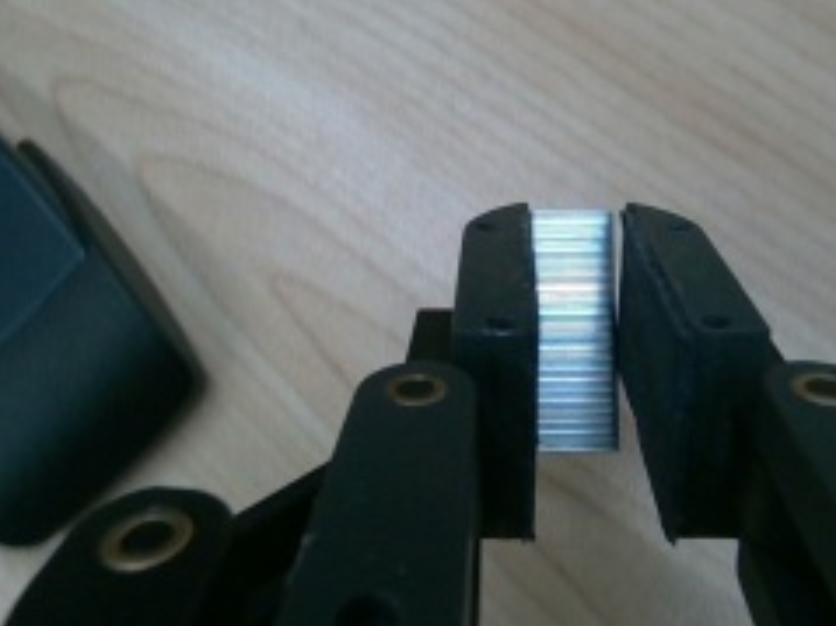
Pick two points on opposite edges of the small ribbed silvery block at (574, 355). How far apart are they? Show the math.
Real size ≈ 3.2 cm
Opposite edges: (571, 210), (576, 448)
Size in pixels = √((576 - 571)² + (448 - 210)²) = 238 px
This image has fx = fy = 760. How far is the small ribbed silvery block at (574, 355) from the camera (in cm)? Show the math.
Distance from the camera = focal length · real size / size in pixels = 760 · 3.2 / 238 = 10.2 cm
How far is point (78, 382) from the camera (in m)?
0.122
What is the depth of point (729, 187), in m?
0.145
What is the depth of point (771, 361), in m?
0.074
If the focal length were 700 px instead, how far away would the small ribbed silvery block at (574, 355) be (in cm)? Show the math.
Distance from the camera = focal length · real size / size in pixels = 700 · 3.2 / 238 = 9.4 cm
